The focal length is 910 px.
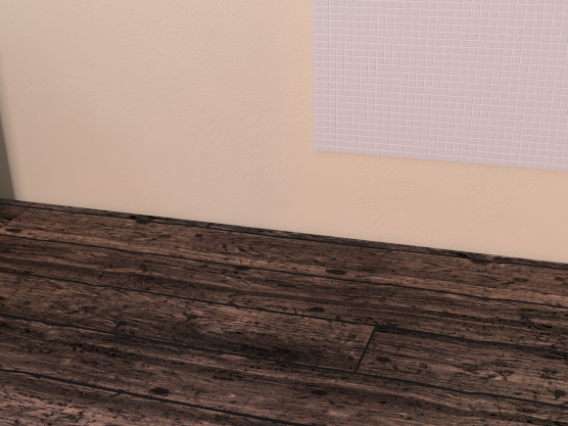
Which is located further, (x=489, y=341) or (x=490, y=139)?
(x=490, y=139)

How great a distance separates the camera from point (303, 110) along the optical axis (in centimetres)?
245

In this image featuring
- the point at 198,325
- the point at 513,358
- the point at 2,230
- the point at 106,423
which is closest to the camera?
the point at 106,423

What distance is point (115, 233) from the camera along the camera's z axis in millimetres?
2642

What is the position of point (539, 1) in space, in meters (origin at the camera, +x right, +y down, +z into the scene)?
(0.60, -0.49, 2.14)

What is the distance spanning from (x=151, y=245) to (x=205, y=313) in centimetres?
43

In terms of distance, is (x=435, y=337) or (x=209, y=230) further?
(x=209, y=230)

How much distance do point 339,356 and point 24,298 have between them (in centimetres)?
83

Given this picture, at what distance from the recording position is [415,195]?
2.46 metres

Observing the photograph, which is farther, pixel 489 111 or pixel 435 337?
pixel 489 111

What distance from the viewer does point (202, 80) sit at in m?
2.50

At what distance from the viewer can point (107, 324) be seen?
216 cm

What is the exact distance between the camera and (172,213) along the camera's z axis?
2.73m

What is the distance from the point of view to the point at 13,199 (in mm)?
2901

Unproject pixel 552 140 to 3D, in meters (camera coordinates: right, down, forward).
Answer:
(0.66, -0.18, 2.28)

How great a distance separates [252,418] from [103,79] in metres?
1.21

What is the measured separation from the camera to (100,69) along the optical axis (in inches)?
102

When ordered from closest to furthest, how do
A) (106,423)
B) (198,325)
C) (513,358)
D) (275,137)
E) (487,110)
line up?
(106,423) → (513,358) → (198,325) → (487,110) → (275,137)

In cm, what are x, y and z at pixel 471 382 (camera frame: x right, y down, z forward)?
(39, 36, 192)

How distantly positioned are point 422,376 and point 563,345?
35 cm

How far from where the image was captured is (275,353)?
2.03 metres

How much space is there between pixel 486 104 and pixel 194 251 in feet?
2.87

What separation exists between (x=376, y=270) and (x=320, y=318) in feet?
0.96
